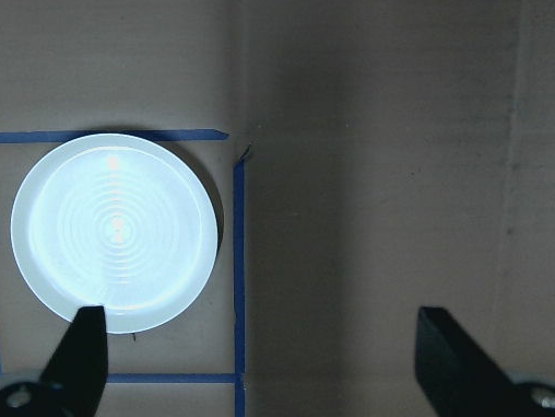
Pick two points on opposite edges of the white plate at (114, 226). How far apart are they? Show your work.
True size ≈ 18.2 cm
Edge pixels: (14, 203), (213, 260)
Size in the image = √((213 - 14)² + (260 - 203)²) = 207 px
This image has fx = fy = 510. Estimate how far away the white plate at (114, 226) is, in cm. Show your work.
Depth = focal length · true size / size in the image = 510 · 18.2 / 207 = 44.8 cm
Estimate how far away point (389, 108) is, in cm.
43.0
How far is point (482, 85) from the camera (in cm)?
42.4
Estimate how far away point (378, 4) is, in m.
0.416
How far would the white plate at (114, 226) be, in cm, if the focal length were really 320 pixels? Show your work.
Depth = focal length · true size / size in the image = 320 · 18.2 / 207 = 28.1 cm
